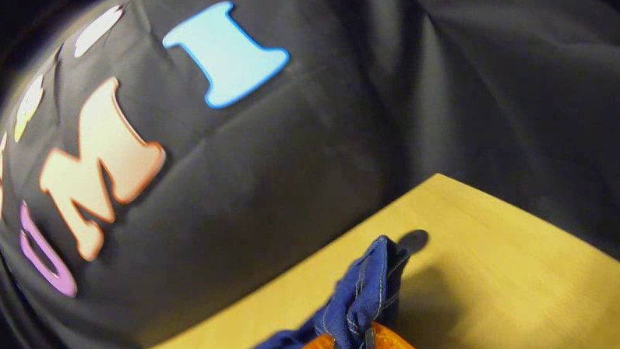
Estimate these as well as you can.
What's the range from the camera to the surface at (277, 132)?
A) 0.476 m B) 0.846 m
A
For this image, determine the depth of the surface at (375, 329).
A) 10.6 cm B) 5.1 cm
A
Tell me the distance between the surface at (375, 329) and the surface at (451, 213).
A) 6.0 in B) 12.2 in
B
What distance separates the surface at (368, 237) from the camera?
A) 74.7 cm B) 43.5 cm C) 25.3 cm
B
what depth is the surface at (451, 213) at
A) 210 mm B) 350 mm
B
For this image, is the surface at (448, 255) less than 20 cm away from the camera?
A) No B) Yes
A
